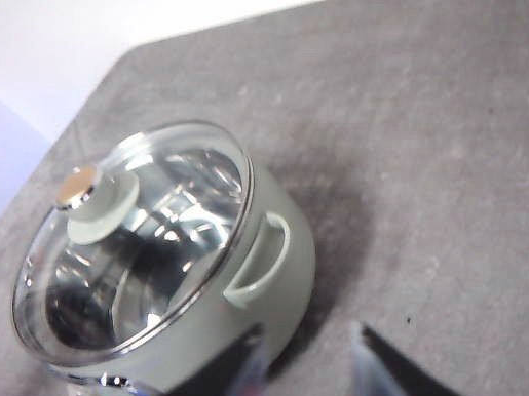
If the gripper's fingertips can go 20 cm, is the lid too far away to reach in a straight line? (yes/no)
Yes.
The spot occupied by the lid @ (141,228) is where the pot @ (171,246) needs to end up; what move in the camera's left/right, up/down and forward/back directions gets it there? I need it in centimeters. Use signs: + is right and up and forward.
[-2.3, +1.9, -2.5]
